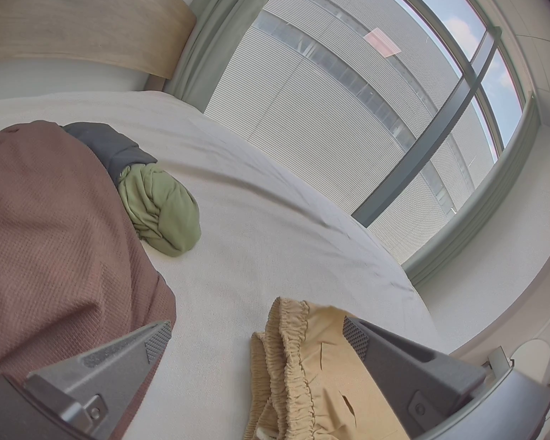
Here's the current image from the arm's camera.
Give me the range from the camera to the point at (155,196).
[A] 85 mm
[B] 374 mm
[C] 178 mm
C
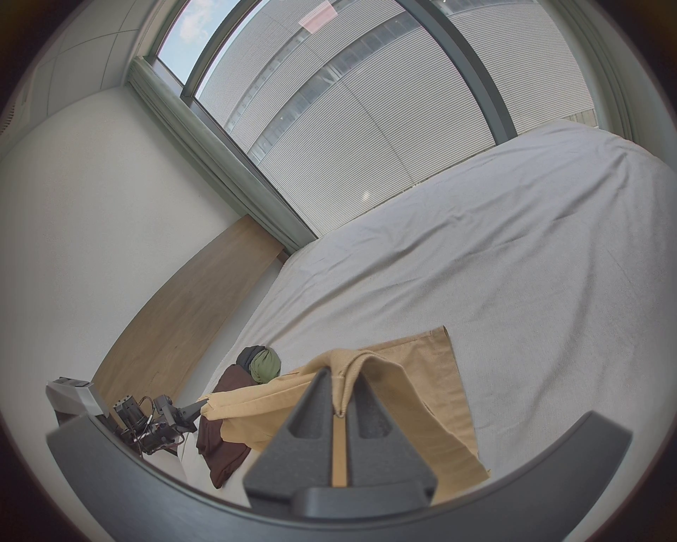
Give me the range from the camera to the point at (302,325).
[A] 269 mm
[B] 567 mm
B
